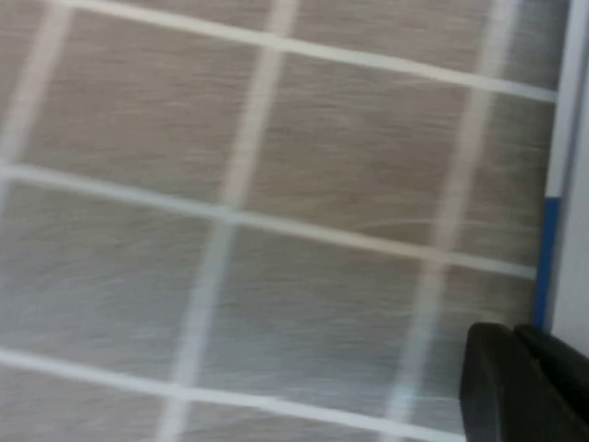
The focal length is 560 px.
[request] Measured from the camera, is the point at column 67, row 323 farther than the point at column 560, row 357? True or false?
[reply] true
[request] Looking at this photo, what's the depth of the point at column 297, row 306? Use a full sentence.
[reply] In camera coordinates, the point at column 297, row 306 has a depth of 120 mm.
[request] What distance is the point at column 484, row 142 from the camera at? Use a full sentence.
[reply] The camera sees the point at column 484, row 142 at a depth of 124 mm.
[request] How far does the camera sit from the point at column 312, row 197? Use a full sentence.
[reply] The distance between the camera and the point at column 312, row 197 comes out to 122 mm.
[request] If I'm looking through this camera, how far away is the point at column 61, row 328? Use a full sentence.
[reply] Relative to the camera, the point at column 61, row 328 sits at a depth of 119 mm.
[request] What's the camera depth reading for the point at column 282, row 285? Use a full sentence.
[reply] By my estimate, the point at column 282, row 285 is 120 mm from the camera.
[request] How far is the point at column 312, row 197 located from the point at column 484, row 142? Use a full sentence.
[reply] The Euclidean distance from the point at column 312, row 197 to the point at column 484, row 142 measures 40 mm.
